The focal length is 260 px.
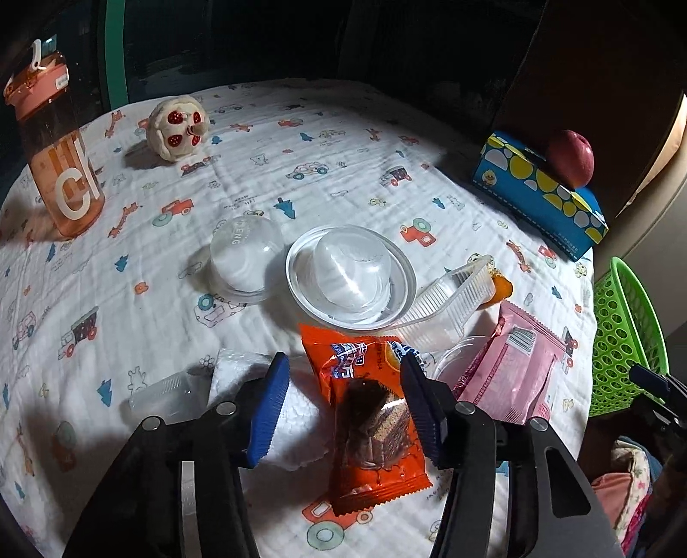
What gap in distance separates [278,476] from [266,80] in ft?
2.259

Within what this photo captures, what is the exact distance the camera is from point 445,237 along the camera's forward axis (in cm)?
25.4

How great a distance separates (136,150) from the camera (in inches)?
10.60

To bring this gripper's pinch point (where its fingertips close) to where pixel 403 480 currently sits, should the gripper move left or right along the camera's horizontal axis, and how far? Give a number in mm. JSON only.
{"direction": "right", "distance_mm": 30}

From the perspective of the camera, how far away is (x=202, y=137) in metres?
0.261

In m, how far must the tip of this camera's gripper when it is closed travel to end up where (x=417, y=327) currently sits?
0.047

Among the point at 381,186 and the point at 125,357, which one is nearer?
the point at 125,357

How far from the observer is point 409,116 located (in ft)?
1.554

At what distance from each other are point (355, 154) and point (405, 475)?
348 mm

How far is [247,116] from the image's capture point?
35.5 centimetres

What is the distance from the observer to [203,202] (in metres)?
0.223

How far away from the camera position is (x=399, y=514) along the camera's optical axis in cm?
11.3

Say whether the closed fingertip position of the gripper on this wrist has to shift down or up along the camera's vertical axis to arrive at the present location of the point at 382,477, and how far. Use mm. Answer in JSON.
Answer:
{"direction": "down", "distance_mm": 52}

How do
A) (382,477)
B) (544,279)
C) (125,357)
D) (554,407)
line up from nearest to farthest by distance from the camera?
(382,477) → (125,357) → (554,407) → (544,279)

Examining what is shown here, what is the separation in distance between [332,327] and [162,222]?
19.0cm

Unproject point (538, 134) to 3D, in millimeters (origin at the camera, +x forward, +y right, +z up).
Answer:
(320, 358, 288)

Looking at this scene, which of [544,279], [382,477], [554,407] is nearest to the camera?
[382,477]

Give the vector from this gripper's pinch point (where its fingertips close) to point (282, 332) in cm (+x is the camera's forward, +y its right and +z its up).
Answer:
(3.8, -3.9, 0.8)

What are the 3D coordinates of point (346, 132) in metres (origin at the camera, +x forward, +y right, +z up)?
(0.358, 0.005, 0.247)

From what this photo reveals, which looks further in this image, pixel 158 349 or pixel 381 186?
pixel 381 186

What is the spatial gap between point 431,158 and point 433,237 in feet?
0.636

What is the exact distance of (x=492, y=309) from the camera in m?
0.212

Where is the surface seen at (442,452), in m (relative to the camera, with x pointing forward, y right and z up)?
(0.062, 0.029, -0.047)

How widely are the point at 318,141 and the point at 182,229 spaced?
22.4 cm

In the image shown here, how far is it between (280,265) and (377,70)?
0.729 m

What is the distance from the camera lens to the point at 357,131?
14.49 inches
